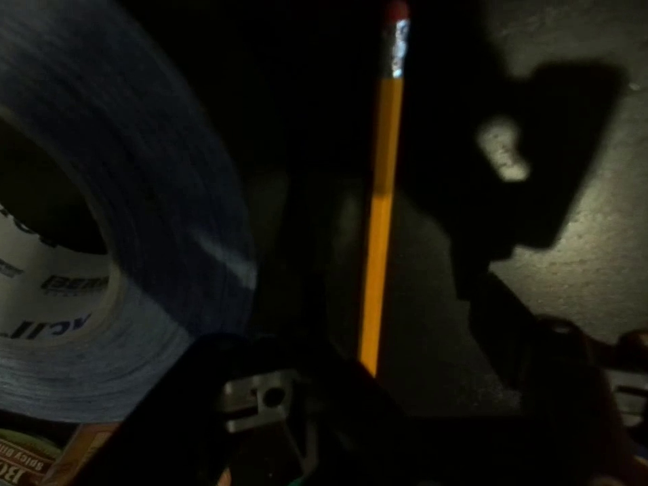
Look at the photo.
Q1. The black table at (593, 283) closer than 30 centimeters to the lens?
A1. Yes

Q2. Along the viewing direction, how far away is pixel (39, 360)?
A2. 15.3 centimeters

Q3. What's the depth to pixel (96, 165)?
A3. 11.5 centimeters

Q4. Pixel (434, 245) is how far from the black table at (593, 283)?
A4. 5.6 centimeters

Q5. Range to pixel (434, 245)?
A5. 17.2 centimeters

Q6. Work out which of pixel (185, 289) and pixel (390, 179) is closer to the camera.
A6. Pixel (185, 289)

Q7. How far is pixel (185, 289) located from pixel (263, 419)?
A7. 4.0 centimeters

